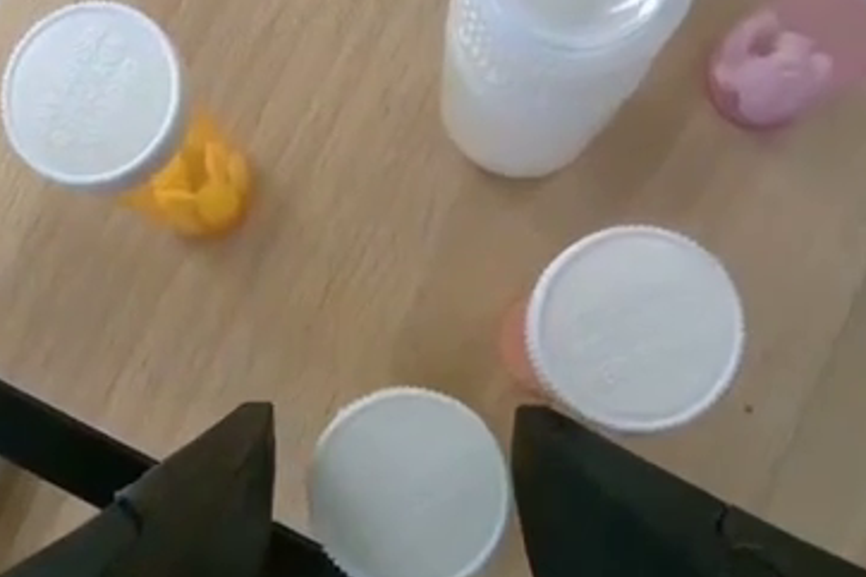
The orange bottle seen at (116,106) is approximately 2.3 cm in width.
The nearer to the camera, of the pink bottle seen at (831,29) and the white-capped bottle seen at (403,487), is the white-capped bottle.
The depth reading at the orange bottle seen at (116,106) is 11.0 cm.
